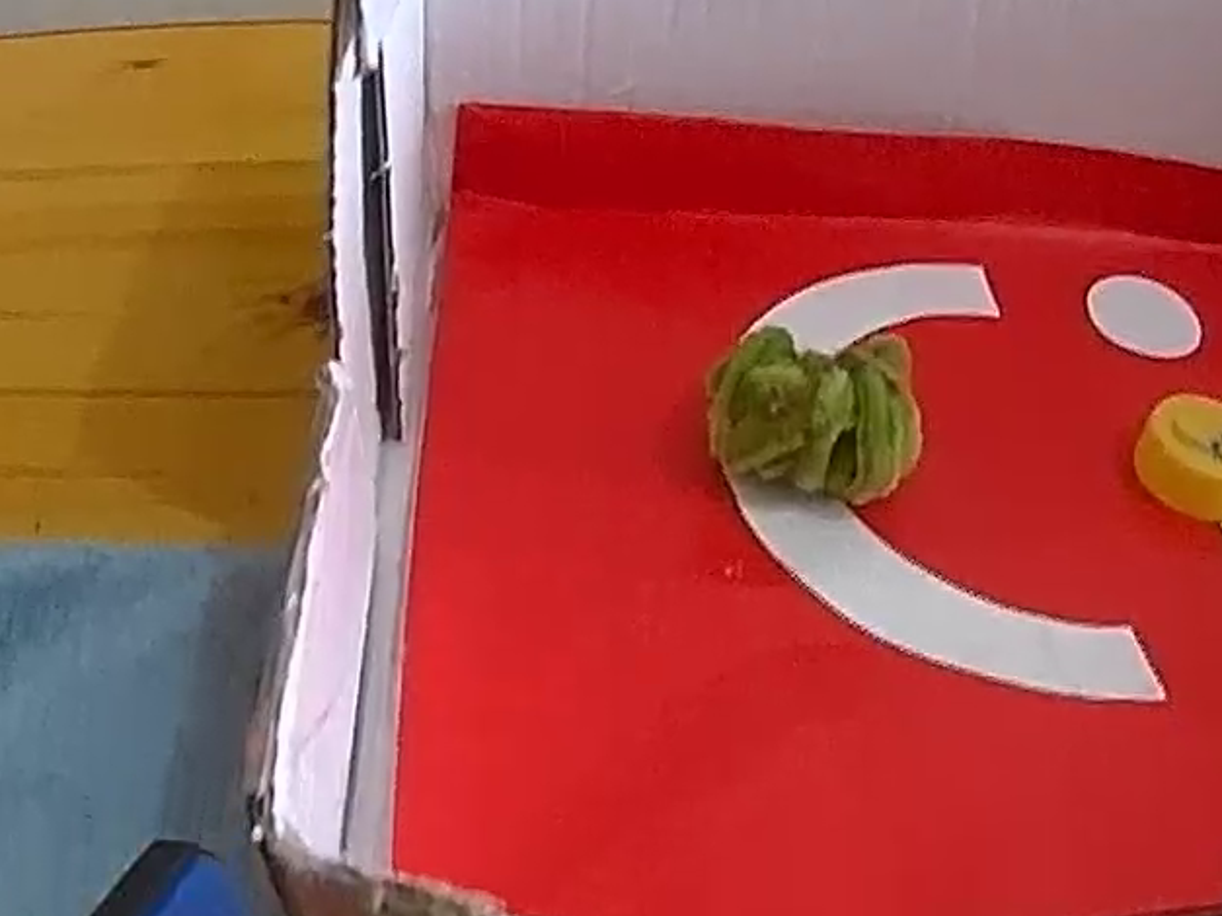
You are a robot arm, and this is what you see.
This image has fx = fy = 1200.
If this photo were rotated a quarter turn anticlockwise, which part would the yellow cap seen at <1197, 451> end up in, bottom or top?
Top
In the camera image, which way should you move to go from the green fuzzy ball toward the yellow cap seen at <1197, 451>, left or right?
Right
